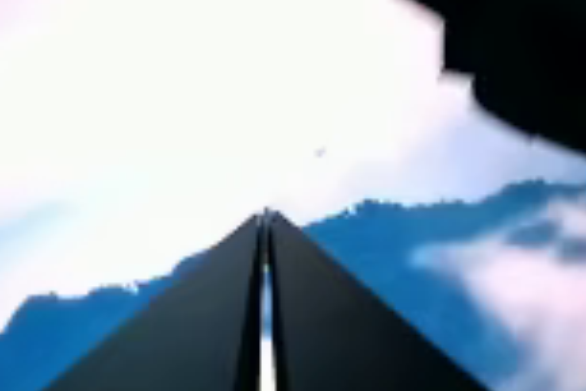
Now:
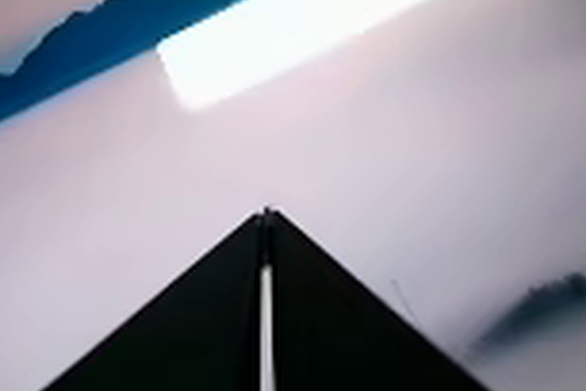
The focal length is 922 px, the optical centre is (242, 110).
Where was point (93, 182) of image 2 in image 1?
[104, 218]
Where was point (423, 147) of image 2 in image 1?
[421, 187]
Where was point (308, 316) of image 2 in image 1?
on the gripper
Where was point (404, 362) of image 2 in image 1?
on the gripper
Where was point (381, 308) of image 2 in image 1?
on the gripper
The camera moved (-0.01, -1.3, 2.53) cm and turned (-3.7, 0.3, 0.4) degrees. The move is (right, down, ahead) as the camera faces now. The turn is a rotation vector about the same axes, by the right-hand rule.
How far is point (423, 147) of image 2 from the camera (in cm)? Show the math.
Same point in image 1: (421, 187)
Lens distortion: small
Without the rotation = (421, 187) rotated by (3.7, -0.3, -0.4) degrees = (416, 126)
Parallax in y = 126 - 147 = -21 px
Pixels from centre = 126 - 110 = 16 px
Depth = (focal length × move down - pixels from centre × move ahead) / parallax = (922 × (-1.3) - 16 × 2.53) / (-21) = (-1198.6 - 40.48) / (-21) = -1239.08 / (-21) = 59.0 cm
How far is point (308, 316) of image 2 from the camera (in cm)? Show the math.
Same point in image 1: it moves with the camera, so can't triangulate
Depth by eye ≈ 13.5 cm
